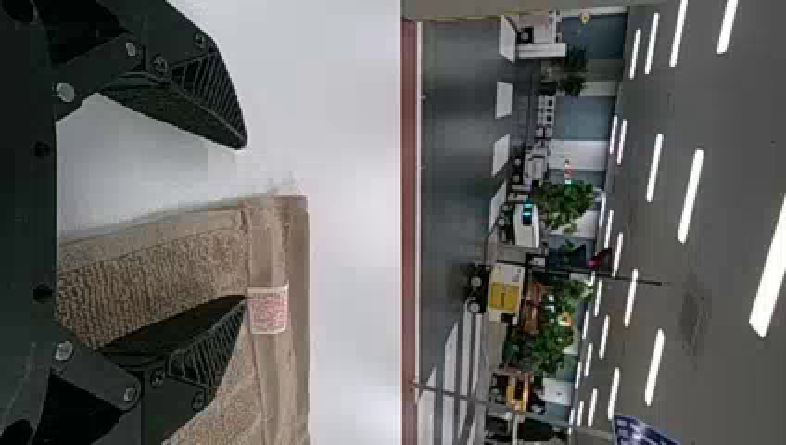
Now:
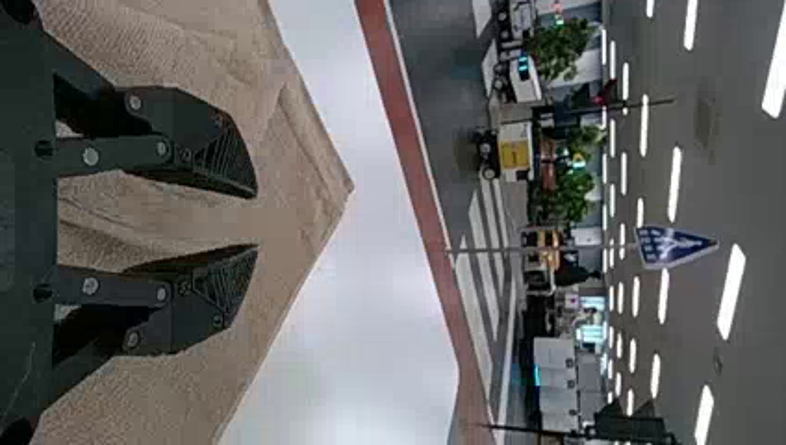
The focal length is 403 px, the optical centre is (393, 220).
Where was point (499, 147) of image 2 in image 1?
[490, 284]
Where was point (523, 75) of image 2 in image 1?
[526, 220]
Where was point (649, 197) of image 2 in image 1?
[627, 371]
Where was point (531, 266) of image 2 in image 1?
[495, 410]
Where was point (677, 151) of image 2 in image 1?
[660, 334]
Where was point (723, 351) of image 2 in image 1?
out of view
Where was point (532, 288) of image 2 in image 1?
[493, 437]
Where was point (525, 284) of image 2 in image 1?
[486, 431]
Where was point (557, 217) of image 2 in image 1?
[531, 363]
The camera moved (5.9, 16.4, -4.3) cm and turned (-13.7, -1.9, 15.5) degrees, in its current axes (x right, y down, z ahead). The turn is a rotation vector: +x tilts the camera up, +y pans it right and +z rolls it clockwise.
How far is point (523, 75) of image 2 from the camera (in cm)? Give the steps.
Same point in image 1: (526, 220)
Lens distortion: small
Corrected for the turn = (526, 220) rotated by (13.7, 1.9, -15.5) degrees = (528, 82)
Disparity in y = 82 - 75 = 7 px, too small to triangulate
Depth by eye ≈ 688.6 cm
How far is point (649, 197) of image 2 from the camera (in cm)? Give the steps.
Same point in image 1: (627, 371)
Lens distortion: small
Corrected for the turn = (627, 371) rotated by (13.7, 1.9, -15.5) degrees = (654, 205)
Disparity in y = 205 - 197 = 8 px, too small to triangulate
Depth by eye ≈ 797.9 cm
